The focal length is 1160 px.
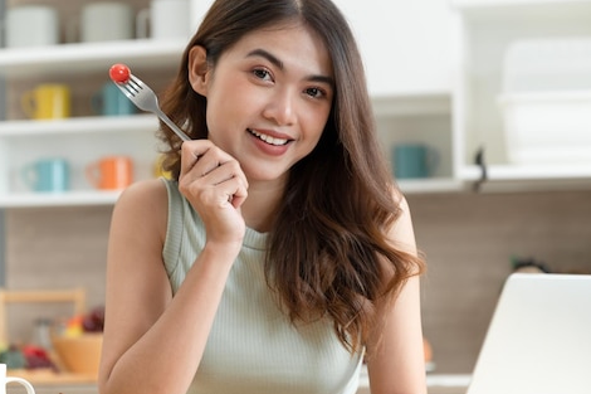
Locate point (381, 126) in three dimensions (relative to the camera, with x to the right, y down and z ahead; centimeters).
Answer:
(24, -20, 331)

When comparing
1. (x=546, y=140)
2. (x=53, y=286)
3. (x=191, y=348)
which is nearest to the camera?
(x=191, y=348)

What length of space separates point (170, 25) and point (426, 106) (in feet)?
2.44

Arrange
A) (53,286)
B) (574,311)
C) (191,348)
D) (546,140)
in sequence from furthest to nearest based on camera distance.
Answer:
(53,286) > (546,140) > (191,348) > (574,311)

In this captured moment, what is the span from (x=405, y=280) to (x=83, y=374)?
64.2 inches

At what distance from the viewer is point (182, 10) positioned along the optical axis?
10.6ft

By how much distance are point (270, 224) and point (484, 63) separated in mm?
1731

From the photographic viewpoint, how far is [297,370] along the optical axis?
1523mm

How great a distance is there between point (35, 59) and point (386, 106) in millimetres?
1008

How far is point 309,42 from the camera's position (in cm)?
154

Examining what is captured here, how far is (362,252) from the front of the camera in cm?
159

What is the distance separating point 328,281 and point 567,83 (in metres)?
1.65

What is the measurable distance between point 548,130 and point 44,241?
5.12ft

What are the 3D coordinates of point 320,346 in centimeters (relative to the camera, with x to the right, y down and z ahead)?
(3, 20, 154)

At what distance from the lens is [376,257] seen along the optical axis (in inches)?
62.5

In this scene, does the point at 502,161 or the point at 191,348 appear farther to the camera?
the point at 502,161

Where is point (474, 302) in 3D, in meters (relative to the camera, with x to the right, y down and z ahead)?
(0.50, 0.30, 3.27)

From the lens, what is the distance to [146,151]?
3415 millimetres

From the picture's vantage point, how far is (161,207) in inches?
63.1

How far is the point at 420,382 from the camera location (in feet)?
5.10

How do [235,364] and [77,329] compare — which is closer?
[235,364]

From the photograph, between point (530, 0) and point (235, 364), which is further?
point (530, 0)

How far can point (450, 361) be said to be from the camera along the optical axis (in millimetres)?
3252
